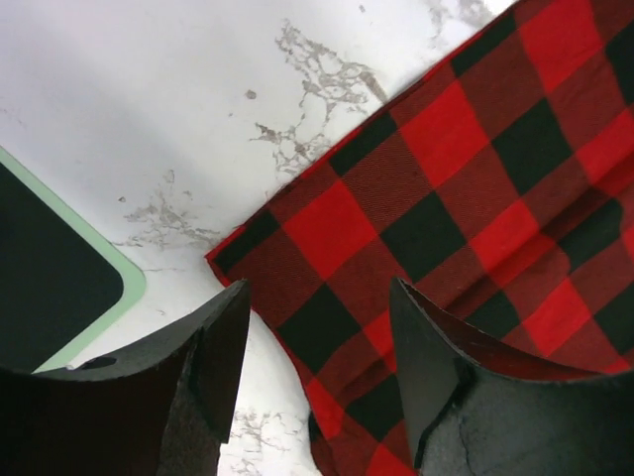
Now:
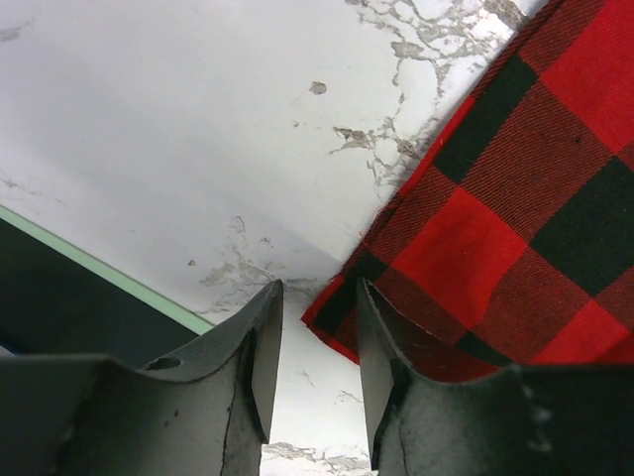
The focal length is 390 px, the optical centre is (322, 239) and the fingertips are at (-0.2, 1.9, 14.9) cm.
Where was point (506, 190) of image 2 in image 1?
[369, 192]
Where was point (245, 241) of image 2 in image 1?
[171, 190]
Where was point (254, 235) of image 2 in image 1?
[179, 187]
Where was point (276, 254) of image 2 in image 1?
[193, 206]
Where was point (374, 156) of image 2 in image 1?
[279, 149]
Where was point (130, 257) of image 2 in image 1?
[69, 184]
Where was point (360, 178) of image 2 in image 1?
[267, 163]
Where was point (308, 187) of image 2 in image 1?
[229, 160]
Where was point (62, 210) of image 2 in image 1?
[20, 130]
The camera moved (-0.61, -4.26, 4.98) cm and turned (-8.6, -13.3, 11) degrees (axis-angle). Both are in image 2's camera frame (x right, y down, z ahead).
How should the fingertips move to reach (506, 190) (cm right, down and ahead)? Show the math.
Same point in image 1: (369, 192)
Lens distortion: small
Without the rotation = (369, 192) rotated by (8.6, 13.3, -11) degrees = (451, 109)
Shift in y = 109 - 190 = -81 px
Pixels from centre = 109 - 239 = -130 px
Depth = (focal length * move down - pixels from centre * move ahead) / shift = (390 * (-4.26) - (-130) * 4.98) / (-81) = (-1661.4 - (-647.4)) / (-81) = -1014 / (-81) = 12.5 cm
Right of the camera = (x - centre x) * depth / focal length = (506 - 322) * 12.5 / 390 = 5.9 cm
Down from the camera = (y - centre y) * depth / focal length = (190 - 239) * 12.5 / 390 = -1.6 cm
Offset = (right, down, depth) - fingertips = (5.9, -1.6, 12.5) - (-0.2, 1.9, 14.9) = (6.1, -3.5, -2.4) cm
Is that point where the fingertips would close? no
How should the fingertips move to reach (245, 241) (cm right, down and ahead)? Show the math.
Same point in image 1: (171, 190)
Lens distortion: small
Without the rotation = (171, 190) rotated by (8.6, 13.3, -11) degrees = (254, 155)
Shift in y = 155 - 241 = -86 px
Pixels from centre = 155 - 239 = -84 px
Depth = (focal length * move down - pixels from centre * move ahead) / shift = (390 * (-4.26) - (-84) * 4.98) / (-86) = (-1661.4 - (-418.32)) / (-86) = -1243.08 / (-86) = 14.5 cm
Right of the camera = (x - centre x) * depth / focal length = (245 - 322) * 14.5 / 390 = -2.9 cm
Down from the camera = (y - centre y) * depth / focal length = (241 - 239) * 14.5 / 390 = 0.1 cm
Offset = (right, down, depth) - fingertips = (-2.9, 0.1, 14.5) - (-0.2, 1.9, 14.9) = (-2.7, -1.8, -0.4) cm
Is that point where the fingertips would close? maybe
